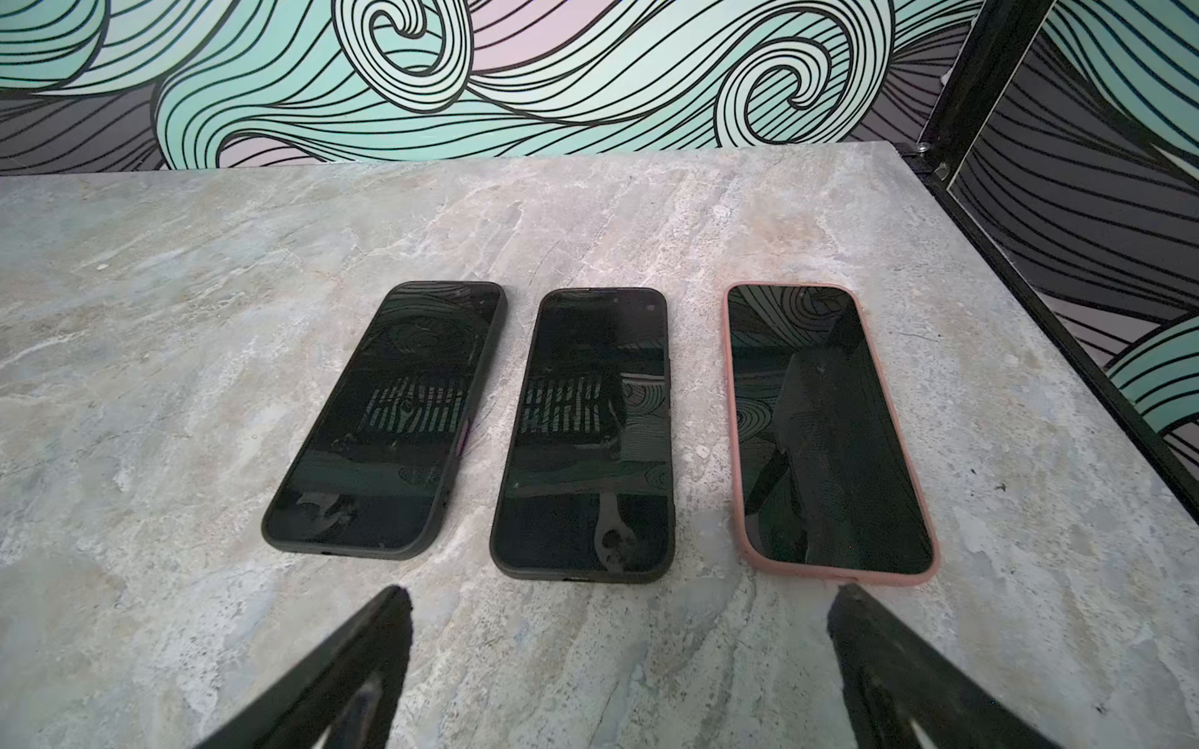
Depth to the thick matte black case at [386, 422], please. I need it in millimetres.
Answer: about 205 mm
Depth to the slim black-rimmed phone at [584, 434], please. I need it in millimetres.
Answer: about 198 mm
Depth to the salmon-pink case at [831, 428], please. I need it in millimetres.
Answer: about 192 mm
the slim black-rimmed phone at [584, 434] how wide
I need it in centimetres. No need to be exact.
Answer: about 7 cm
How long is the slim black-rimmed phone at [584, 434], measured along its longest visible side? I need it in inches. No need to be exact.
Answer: about 6 in
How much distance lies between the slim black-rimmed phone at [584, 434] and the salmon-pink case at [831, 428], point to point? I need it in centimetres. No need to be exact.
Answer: about 11 cm
